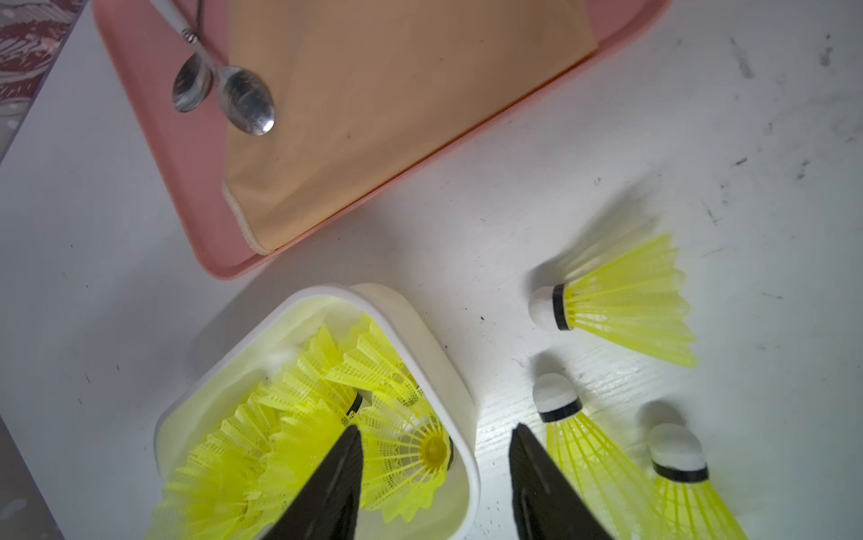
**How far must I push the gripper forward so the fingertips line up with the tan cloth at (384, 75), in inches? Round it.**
7 inches from the fingertips.

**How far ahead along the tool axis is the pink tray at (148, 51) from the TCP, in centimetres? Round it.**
Looks like 25 centimetres.

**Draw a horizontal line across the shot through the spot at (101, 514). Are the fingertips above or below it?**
The fingertips appear above the spot at (101, 514) in the shot.

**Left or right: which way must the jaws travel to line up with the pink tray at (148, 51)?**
From what I can see, left.

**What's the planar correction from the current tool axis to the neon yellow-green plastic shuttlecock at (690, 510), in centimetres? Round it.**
Go 14 centimetres right and 10 centimetres down.

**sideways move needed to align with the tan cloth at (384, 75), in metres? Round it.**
0.03 metres left.

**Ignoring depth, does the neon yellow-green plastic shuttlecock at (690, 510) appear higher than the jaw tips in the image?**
No.

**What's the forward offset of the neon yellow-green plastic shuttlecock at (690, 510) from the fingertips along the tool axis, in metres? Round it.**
Looks like 0.03 metres.

